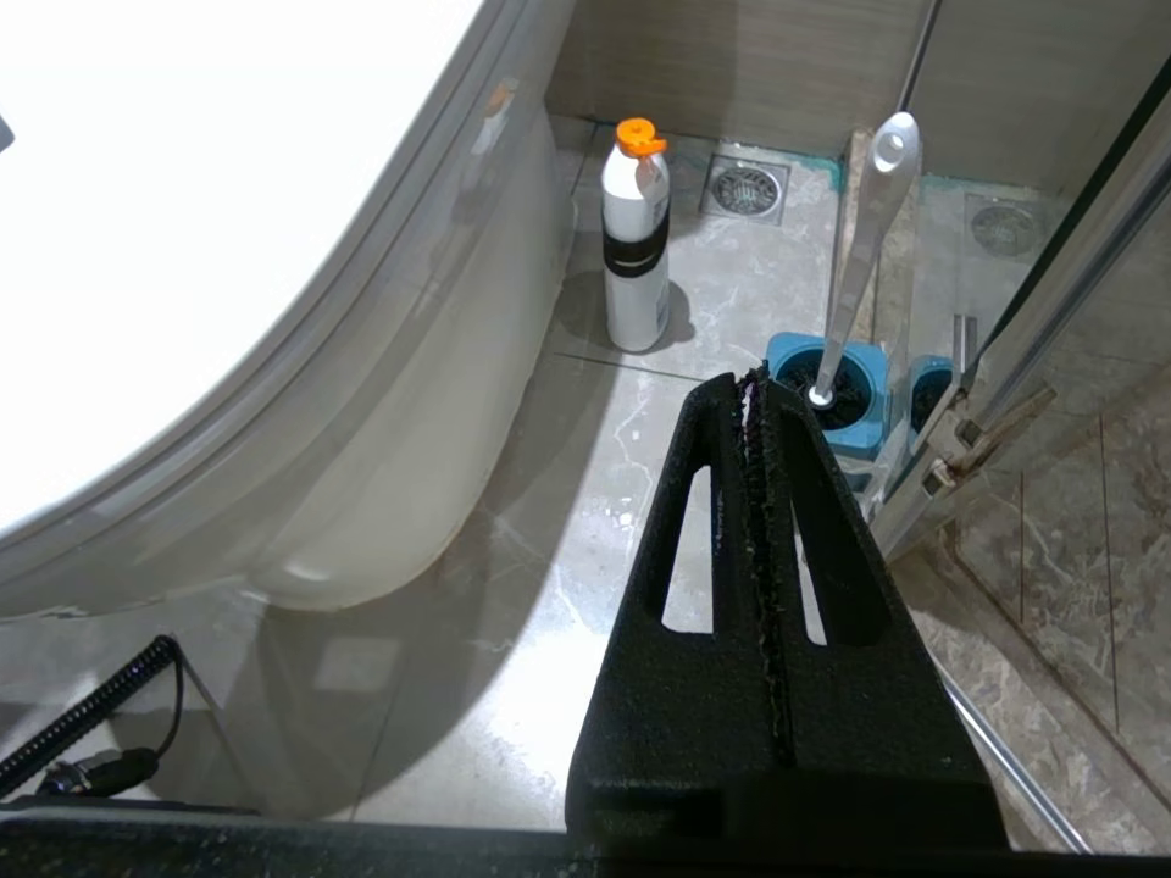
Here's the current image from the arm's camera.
The physical width of the white bottle comes out to 0.054 m.
From the look of it, the white bottle is 0.635 m from the camera.
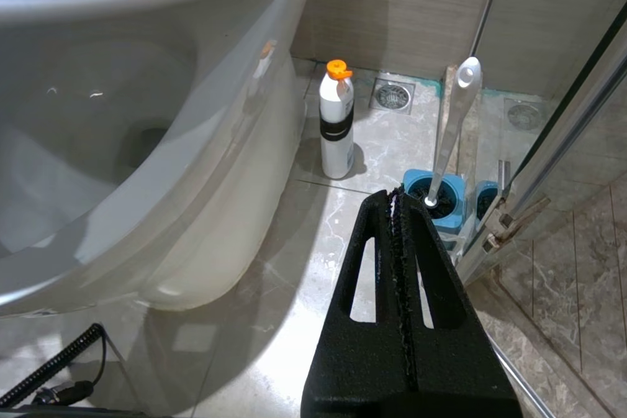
From the look of it, the orange cap is 0.611 m from the camera.
